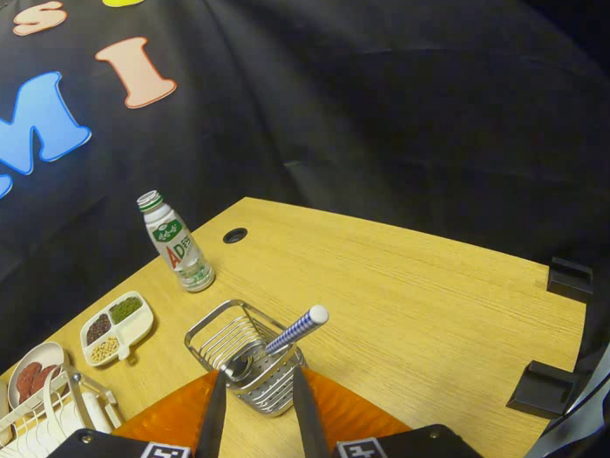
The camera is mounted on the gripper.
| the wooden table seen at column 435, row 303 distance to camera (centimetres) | 29.6 |
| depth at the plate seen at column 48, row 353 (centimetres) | 32.4 |
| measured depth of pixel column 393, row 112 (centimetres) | 62.2 |
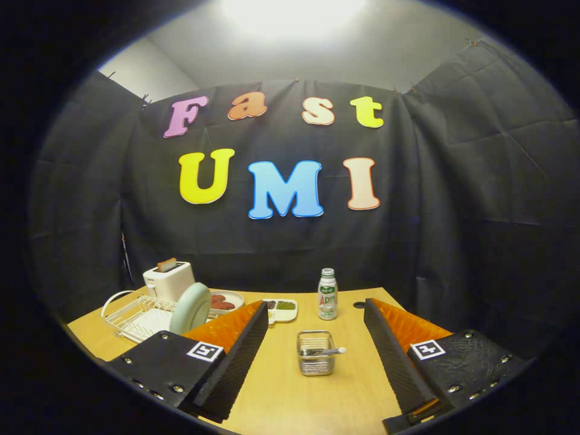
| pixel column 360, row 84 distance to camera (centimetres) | 98.2 |
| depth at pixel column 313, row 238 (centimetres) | 91.6 |
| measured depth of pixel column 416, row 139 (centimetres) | 85.9 |
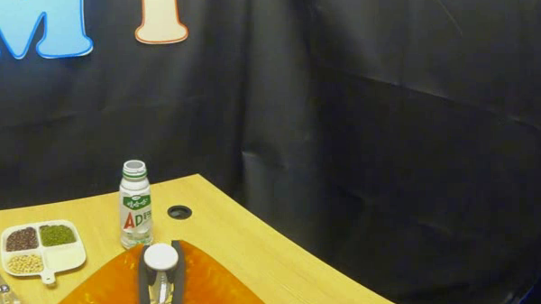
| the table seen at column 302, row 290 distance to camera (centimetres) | 44.3 |
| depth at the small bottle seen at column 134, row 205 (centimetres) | 40.3 |
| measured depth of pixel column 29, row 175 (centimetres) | 55.2 |
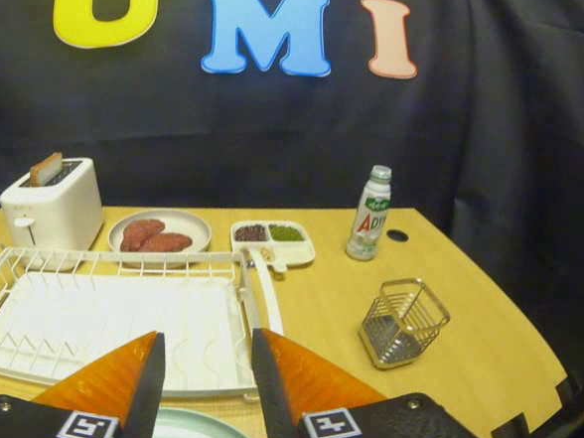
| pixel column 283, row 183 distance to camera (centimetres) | 90.5 |
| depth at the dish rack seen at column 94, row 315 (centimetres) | 36.6 |
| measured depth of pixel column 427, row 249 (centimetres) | 67.9 |
